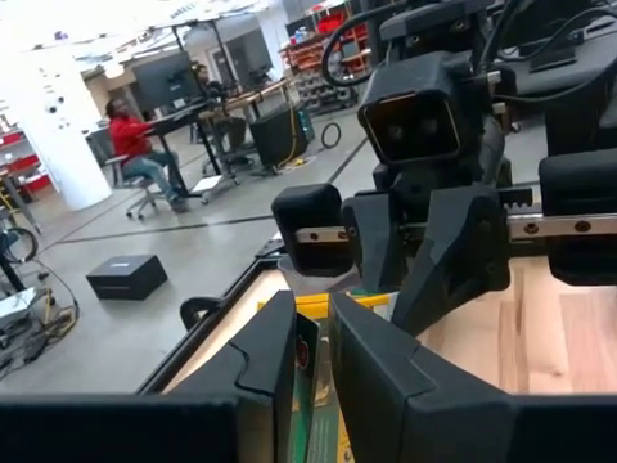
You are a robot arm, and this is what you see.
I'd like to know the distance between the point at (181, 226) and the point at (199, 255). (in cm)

roughly 87.0 centimetres

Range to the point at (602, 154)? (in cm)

roughly 18.8 centimetres

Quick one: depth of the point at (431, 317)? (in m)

roughly 0.186 metres

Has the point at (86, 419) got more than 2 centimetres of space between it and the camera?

yes

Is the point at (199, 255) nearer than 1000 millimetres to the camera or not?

no

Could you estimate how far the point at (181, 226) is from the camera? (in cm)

roughly 388.3 centimetres

